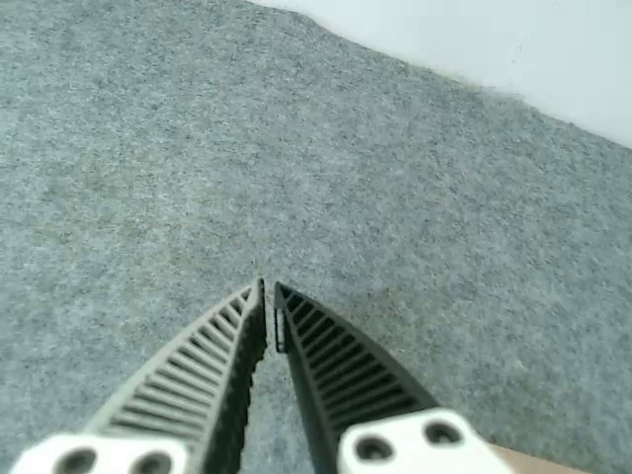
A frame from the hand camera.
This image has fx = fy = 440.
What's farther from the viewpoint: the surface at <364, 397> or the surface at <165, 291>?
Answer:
surface at <165, 291>
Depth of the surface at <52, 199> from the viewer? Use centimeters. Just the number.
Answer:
24.7
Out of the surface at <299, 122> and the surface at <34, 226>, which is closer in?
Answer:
surface at <34, 226>
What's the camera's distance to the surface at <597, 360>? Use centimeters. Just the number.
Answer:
27.1
